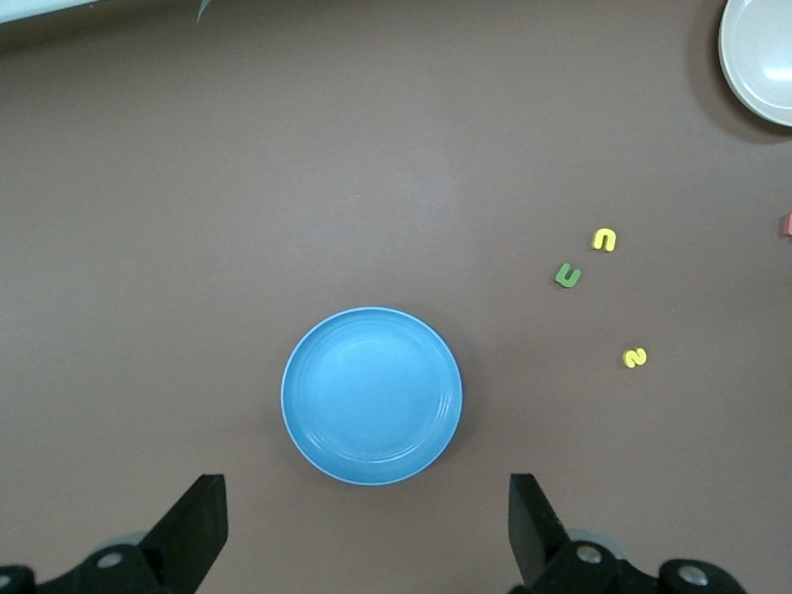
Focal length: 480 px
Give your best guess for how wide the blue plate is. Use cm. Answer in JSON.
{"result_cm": 19.9}
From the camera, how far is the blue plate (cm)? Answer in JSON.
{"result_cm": 54.4}
